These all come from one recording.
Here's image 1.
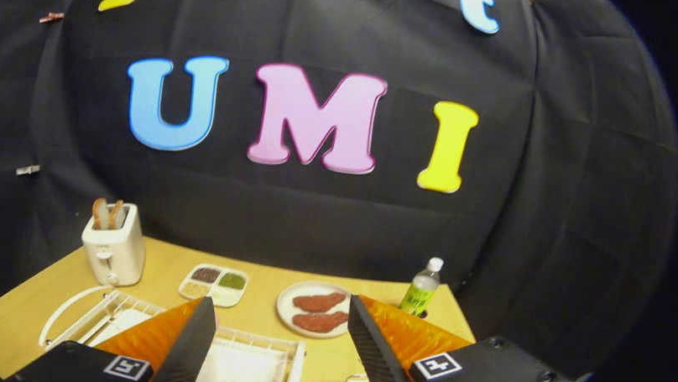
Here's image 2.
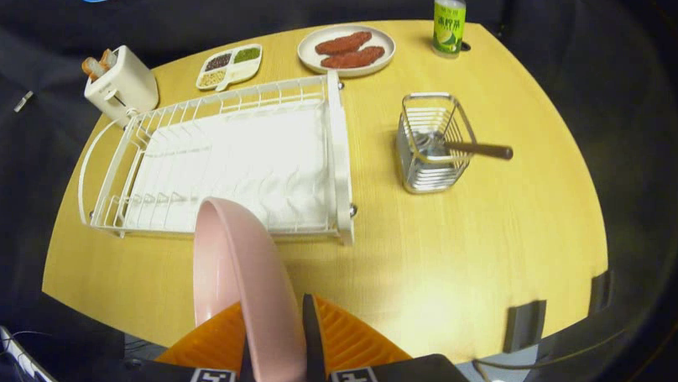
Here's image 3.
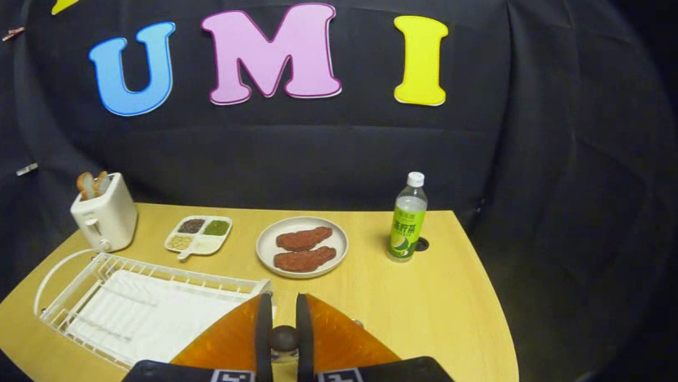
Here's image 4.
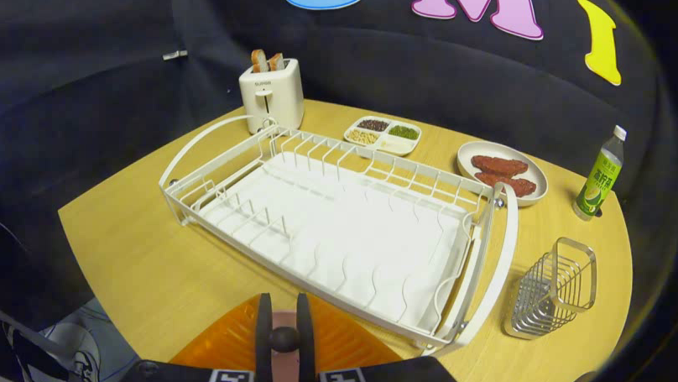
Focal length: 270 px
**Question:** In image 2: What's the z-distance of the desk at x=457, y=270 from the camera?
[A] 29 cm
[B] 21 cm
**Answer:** A

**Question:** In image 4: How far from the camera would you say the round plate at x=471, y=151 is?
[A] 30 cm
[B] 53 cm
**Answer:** B

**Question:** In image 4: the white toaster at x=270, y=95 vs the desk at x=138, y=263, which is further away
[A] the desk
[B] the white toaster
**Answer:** B

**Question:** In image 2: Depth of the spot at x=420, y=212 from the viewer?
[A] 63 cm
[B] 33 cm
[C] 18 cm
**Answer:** B

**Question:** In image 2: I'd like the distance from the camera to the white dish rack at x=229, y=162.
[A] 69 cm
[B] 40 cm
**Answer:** B

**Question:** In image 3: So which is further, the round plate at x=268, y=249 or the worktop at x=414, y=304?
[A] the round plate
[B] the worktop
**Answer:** A

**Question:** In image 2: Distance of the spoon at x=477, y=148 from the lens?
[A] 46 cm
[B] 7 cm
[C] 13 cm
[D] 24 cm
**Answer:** D

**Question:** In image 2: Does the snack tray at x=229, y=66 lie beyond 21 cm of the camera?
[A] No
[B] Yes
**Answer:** B

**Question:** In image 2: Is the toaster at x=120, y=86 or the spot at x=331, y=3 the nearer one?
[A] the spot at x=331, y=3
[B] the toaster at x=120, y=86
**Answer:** B

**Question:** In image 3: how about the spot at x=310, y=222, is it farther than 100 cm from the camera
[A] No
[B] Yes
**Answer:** A

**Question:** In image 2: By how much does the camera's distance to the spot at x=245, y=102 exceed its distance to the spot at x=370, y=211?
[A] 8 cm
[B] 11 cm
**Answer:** B

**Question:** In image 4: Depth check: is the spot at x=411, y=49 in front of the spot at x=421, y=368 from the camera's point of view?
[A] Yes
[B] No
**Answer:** B

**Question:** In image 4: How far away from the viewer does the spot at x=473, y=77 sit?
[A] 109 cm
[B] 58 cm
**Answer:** B

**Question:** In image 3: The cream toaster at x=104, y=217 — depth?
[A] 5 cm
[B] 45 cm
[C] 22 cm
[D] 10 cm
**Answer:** B

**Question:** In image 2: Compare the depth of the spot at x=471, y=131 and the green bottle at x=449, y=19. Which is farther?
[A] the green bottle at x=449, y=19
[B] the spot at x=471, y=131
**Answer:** A

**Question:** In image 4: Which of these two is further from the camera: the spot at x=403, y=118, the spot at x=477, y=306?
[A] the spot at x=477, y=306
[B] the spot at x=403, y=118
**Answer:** B

